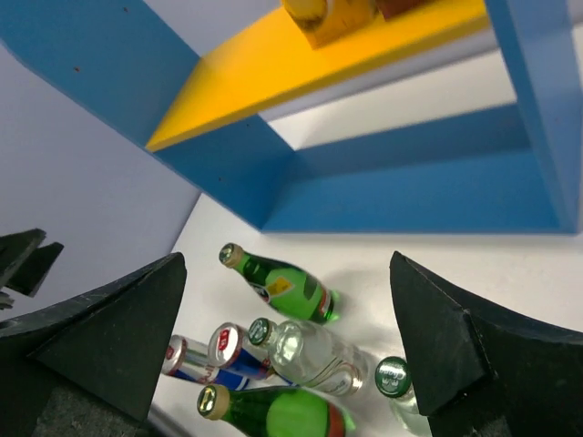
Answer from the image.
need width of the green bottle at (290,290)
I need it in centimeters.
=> I'd say 5.6 cm.
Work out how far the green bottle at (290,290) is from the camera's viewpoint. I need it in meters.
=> Its depth is about 0.448 m.
